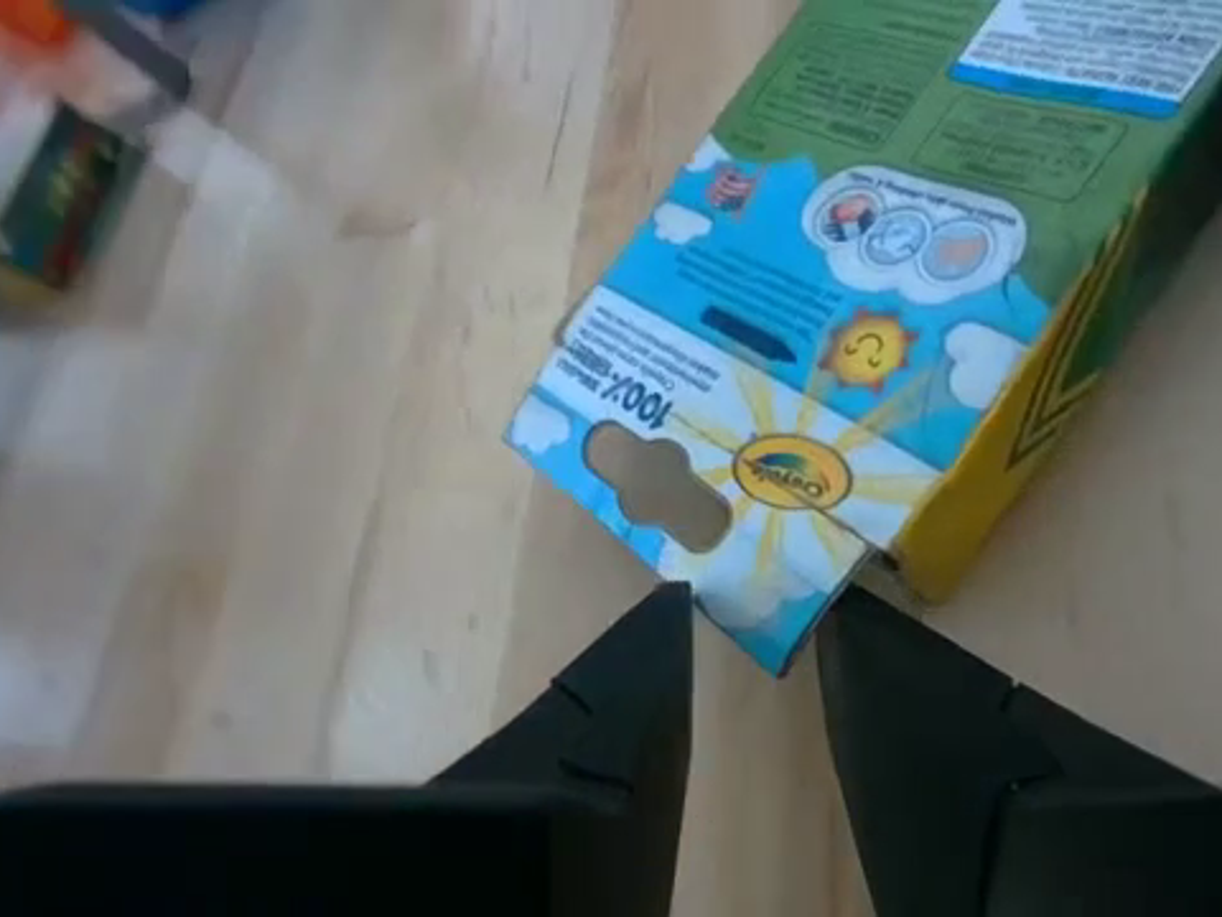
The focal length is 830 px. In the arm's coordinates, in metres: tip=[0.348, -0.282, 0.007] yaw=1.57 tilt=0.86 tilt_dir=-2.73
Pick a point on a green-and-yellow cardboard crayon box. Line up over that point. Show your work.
Green-and-yellow cardboard crayon box: pixel (882, 284)
Where the gripper would land: (758, 610)
Offset right in the image ≈ 0.022 m
Offset up in the image ≈ 0.039 m
Image right, in the arm's axes = (cos(yaw), sin(yaw)) = (cos(1.57), sin(1.57)) = (0.001, 1.000)
Image up, in the arm's axes = (-sin(yaw), cos(yaw)) = (-1.000, 0.001)
Move = offset right · image right + offset up · image up = 0.022 · (0.001, 1.000) + 0.039 · (-1.000, 0.001) = (-0.039, 0.022) m
Goal = tip + move = (0.348, -0.282) + (-0.039, 0.022) = (0.309, -0.260) m
Length of the move = √((-0.039)² + 0.022²) = 0.045 m
Lined up before the move (within 0.02 m)? 0.045 ≥ 0.02, so no
